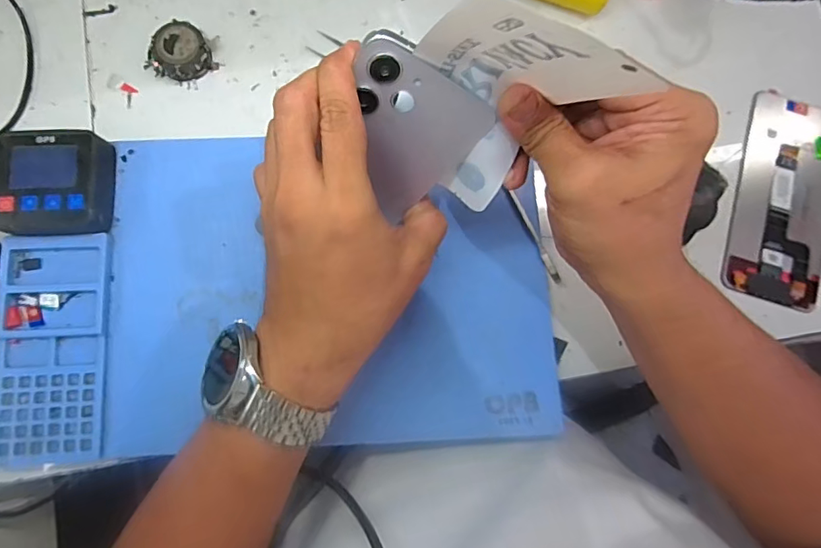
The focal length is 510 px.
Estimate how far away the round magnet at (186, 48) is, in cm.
38.9
